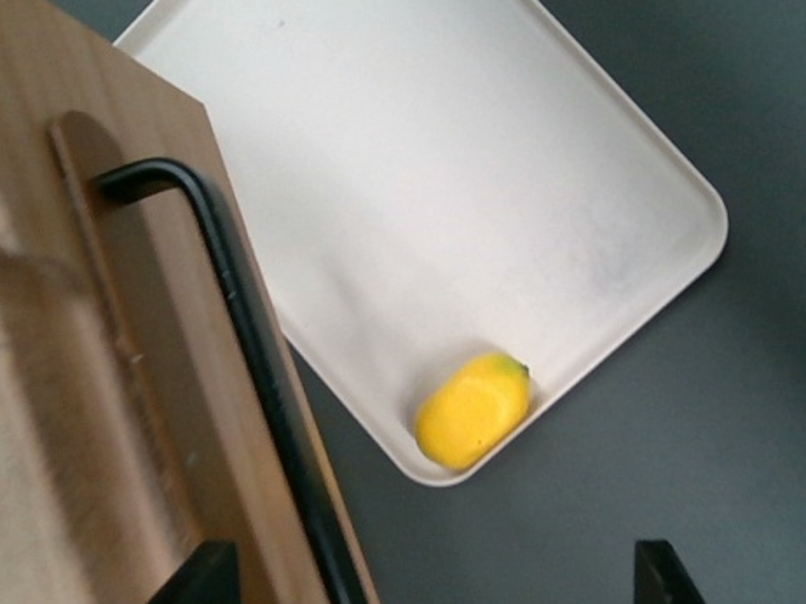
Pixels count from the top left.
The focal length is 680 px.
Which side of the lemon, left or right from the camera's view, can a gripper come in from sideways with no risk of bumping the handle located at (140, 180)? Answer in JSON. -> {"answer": "right"}
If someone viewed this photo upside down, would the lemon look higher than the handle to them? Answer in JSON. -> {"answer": "yes"}
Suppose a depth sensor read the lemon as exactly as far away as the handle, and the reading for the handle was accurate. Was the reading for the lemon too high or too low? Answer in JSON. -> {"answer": "too low"}
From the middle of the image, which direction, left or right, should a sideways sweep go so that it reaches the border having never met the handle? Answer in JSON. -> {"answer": "right"}
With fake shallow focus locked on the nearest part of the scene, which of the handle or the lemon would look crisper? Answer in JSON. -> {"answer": "the handle"}
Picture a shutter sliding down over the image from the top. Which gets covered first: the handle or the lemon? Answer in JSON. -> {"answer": "the handle"}
